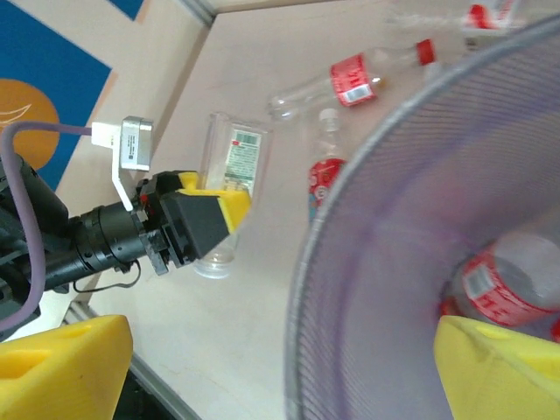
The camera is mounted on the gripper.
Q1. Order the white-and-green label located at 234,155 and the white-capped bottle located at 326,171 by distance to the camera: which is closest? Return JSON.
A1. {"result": "white-and-green label"}

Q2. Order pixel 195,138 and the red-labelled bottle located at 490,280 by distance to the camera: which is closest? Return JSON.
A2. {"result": "red-labelled bottle located at 490,280"}

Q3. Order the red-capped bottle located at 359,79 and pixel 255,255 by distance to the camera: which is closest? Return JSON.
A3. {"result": "red-capped bottle located at 359,79"}

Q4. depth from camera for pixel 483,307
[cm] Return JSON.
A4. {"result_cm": 26.6}

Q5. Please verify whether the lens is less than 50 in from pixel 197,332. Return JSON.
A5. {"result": true}

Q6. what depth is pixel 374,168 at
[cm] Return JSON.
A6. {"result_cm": 17.2}

